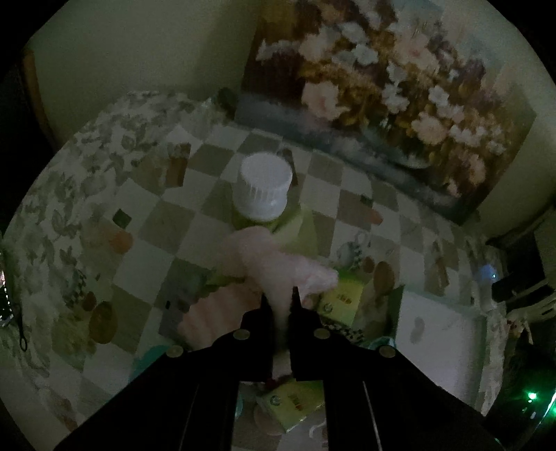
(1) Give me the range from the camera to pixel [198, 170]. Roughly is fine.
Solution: Approx. 31 cm.
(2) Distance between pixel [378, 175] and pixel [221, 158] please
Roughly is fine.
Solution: Approx. 31 cm.
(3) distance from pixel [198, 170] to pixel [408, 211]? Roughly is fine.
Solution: Approx. 40 cm.
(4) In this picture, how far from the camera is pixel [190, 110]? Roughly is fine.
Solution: Approx. 38 cm.
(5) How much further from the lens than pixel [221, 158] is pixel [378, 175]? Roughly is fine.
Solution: Approx. 6 cm.
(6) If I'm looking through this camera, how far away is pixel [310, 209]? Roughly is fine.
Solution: Approx. 32 cm.
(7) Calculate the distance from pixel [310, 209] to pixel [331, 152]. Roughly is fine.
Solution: Approx. 16 cm.
